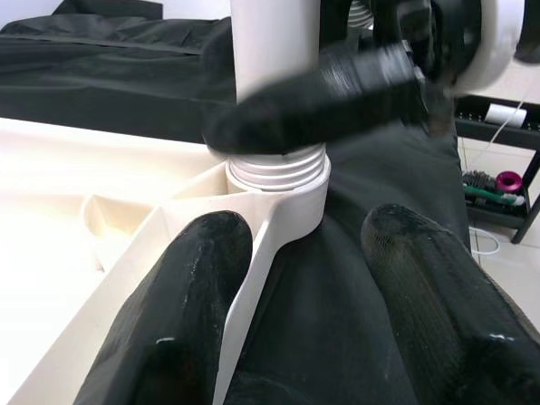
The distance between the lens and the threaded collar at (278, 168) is 18 centimetres.
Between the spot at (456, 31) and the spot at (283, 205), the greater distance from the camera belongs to the spot at (283, 205).
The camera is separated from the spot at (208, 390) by 7 centimetres.
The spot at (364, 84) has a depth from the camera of 12 centimetres.
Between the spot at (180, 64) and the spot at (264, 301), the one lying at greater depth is the spot at (180, 64).
